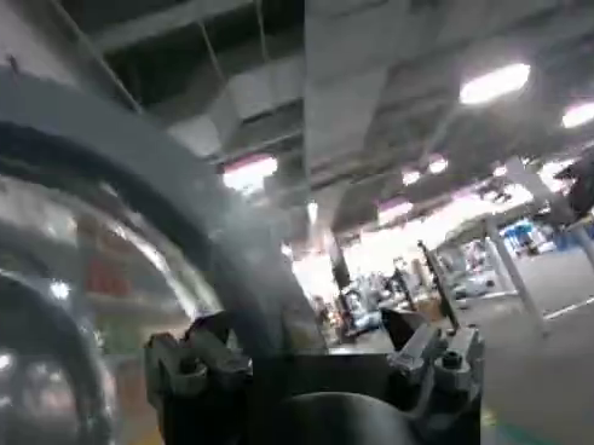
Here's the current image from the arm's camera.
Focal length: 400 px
<question>So is point [552, 52] further from the camera than 3.1 meters, would you say?</question>
<answer>yes</answer>
<question>So is point [301, 90] further from the camera than 8 meters, would you say?</question>
<answer>no</answer>
<question>So is point [330, 61] further from the camera than 6 meters, would you say?</question>
<answer>no</answer>
<question>So is point [319, 223] further from the camera than 4 meters, would you say?</question>
<answer>yes</answer>
<question>So is point [402, 241] further from the camera than 20 meters, would you say?</question>
<answer>no</answer>
